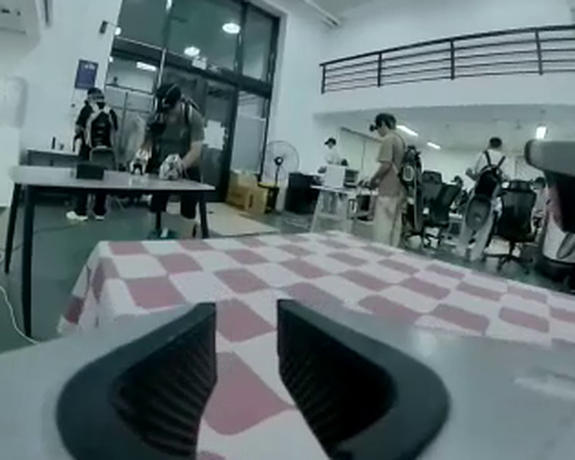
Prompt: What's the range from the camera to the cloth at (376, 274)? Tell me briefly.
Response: It's 569 mm away.

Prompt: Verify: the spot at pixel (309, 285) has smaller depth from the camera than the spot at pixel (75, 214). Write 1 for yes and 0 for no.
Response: 1

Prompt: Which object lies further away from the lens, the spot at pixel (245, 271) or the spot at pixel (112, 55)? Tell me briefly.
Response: I think the spot at pixel (112, 55).

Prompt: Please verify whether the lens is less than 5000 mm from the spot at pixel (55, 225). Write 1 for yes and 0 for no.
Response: 1

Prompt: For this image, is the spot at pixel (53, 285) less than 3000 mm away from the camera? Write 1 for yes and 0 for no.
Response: 1

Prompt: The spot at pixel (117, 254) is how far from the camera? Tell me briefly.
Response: Maybe 438 mm.

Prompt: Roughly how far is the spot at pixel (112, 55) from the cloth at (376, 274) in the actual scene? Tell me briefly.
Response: 4781 mm or so.

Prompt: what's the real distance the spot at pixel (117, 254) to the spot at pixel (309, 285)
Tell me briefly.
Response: 340 mm

